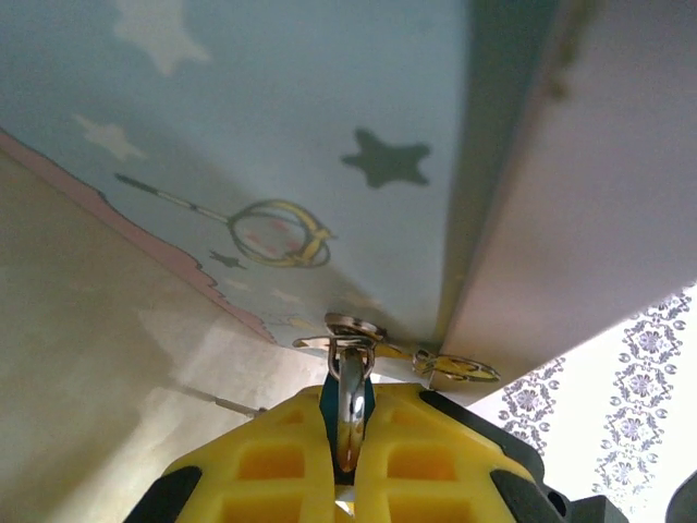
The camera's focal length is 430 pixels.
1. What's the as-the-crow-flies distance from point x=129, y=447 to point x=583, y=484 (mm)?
662 mm
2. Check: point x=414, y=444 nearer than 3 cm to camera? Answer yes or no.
no
